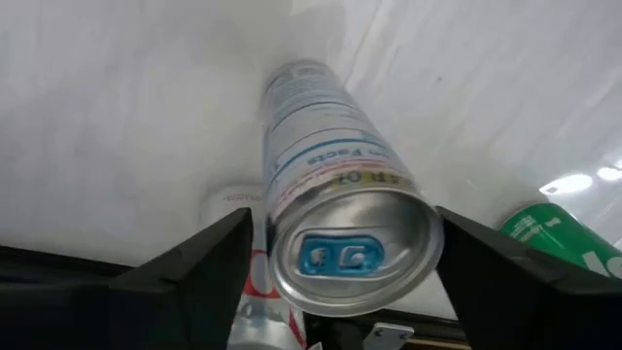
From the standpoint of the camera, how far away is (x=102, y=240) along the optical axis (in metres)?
0.239

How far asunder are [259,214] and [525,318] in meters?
0.150

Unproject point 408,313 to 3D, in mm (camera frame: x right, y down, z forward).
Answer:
(113, 154, 346)

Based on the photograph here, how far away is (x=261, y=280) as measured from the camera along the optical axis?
0.154 meters

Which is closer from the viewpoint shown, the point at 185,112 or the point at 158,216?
the point at 185,112

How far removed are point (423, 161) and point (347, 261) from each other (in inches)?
6.72

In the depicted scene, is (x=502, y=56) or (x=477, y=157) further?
(x=477, y=157)

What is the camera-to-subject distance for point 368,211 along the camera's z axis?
3.47 inches

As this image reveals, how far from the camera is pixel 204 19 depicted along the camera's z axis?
0.555 ft

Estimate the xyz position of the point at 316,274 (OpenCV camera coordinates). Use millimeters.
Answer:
(3, 30, 93)

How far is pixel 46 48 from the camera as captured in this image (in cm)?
16.6

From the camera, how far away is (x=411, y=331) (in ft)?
1.103

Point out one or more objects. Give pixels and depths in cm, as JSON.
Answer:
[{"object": "silver can", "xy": [330, 166], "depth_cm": 9.4}]

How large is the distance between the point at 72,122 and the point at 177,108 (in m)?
0.064

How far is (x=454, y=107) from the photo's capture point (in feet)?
0.719

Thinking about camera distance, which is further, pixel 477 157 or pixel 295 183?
pixel 477 157

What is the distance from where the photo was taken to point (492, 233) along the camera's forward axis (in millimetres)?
87

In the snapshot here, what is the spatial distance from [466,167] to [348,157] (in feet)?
0.629
